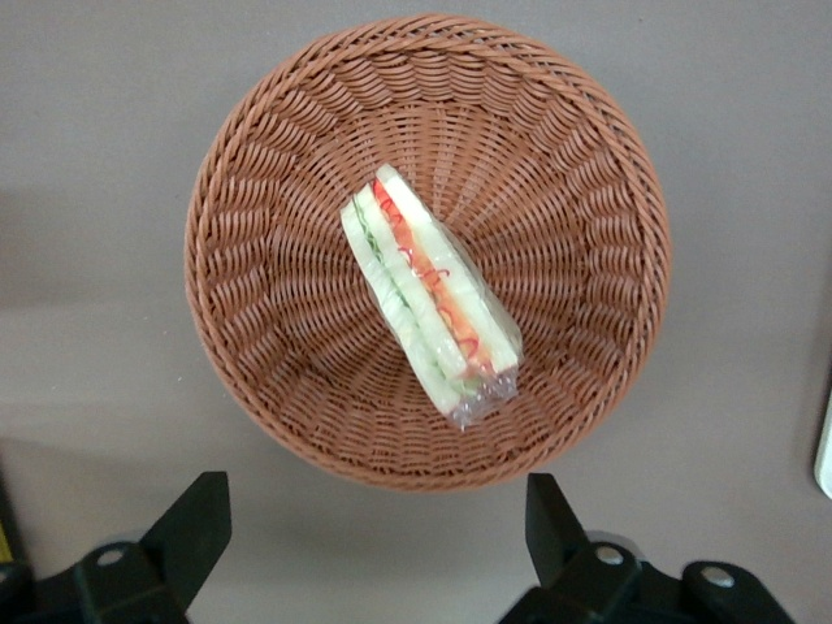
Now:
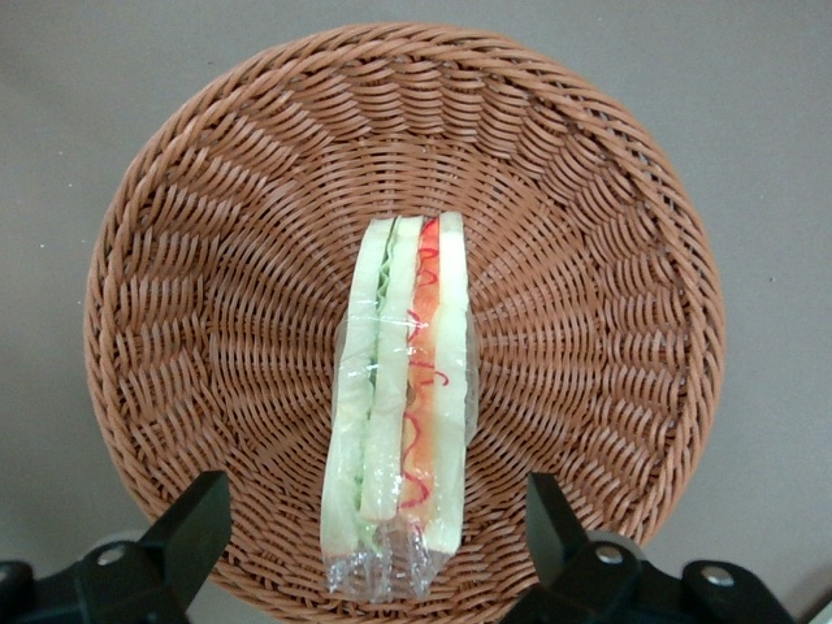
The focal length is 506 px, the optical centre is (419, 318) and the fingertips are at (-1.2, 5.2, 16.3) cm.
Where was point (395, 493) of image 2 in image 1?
[459, 355]
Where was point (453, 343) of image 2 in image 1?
[436, 246]
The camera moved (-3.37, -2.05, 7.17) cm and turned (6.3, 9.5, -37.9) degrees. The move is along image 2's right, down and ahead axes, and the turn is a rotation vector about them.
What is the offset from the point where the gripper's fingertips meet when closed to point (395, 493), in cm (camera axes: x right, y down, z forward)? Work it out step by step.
Match in image 1: (459, 355)
Lens distortion: small
Corrected for the turn = (459, 355) rotated by (-6.3, -9.5, 37.9) degrees = (331, 398)
Parallax in y = 398 − 493 = -95 px
Pixels from centre = 398 − 318 = 80 px
Depth = (focal length × move down − pixels from centre × move ahead) / parallax = (506 × (-2.05) − 80 × 7.17) / (-95) = (-1037.3 − 573.6) / (-95) = -1610.9 / (-95) = 17.0 cm
Right of the camera = (x − centre x) × depth / focal length = (395 − 419) × 17.0 / 506 = -0.8 cm
Down from the camera = (y − centre y) × depth / focal length = (493 − 318) × 17.0 / 506 = 5.9 cm
From the fingertips = (right, down, depth) − fingertips = (-0.8, 5.9, 17.0) − (-1.2, 5.2, 16.3) = (0.4, 0.7, 0.7) cm
Between the fingers? yes
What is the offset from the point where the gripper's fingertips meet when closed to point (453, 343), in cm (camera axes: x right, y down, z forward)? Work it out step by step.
Match in image 1: (436, 246)
Lens distortion: small
Corrected for the turn = (436, 246) rotated by (-6.3, -9.5, 37.9) degrees = (381, 297)
Parallax in x = 381 − 453 = -72 px
Pixels from centre = 381 − 419 = -38 px
Depth = (focal length × move right − pixels from centre × move ahead) / parallax = (506 × (-3.37) − (-38) × 7.17) / (-72) = (-1705.22 − (-272.46)) / (-72) = -1432.76 / (-72) = 19.9 cm
Right of the camera = (x − centre x) × depth / focal length = (453 − 419) × 19.9 / 506 = 1.3 cm
Down from the camera = (y − centre y) × depth / focal length = (343 − 318) × 19.9 / 506 = 1.0 cm
From the fingertips = (right, down, depth) − fingertips = (1.3, 1.0, 19.9) − (-1.2, 5.2, 16.3) = (2.5, -4.2, 3.6) cm
Between the fingers? no
